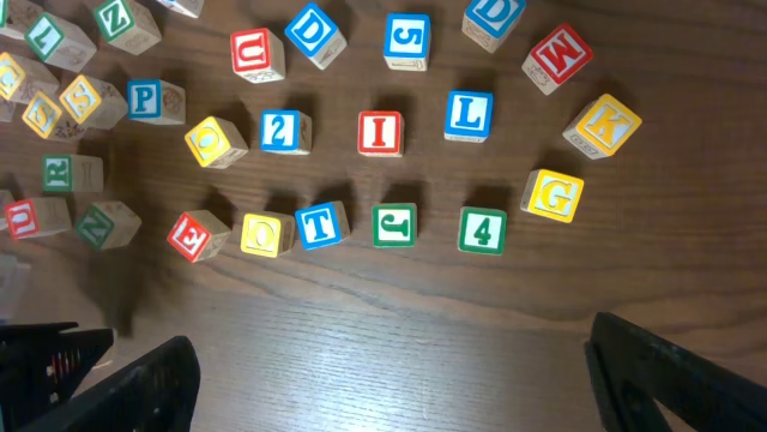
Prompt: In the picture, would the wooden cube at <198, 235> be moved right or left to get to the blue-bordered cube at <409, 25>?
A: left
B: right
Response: B

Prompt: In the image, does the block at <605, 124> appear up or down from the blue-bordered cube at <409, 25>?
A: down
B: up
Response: A

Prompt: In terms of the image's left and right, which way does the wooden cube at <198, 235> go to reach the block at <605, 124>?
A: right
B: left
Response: A

